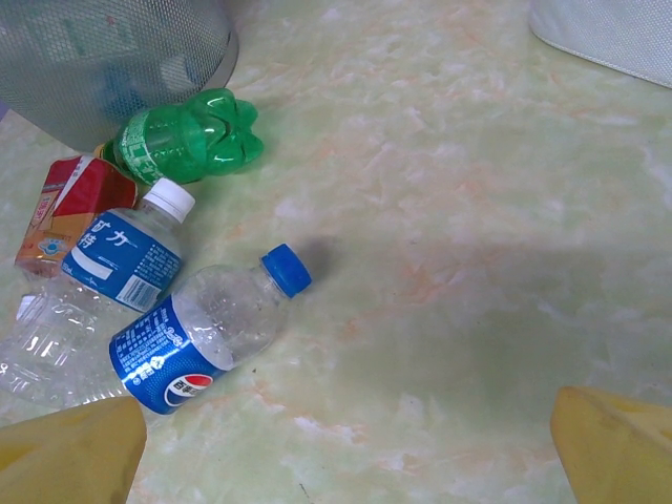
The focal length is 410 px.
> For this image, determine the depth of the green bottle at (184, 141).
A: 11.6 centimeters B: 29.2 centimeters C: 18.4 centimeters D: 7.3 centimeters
B: 29.2 centimeters
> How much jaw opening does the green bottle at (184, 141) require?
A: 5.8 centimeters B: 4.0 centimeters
A: 5.8 centimeters
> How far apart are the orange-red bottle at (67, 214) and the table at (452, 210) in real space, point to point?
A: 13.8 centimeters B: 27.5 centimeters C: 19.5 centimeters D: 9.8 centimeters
B: 27.5 centimeters
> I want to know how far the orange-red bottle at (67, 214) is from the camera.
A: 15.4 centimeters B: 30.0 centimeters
B: 30.0 centimeters
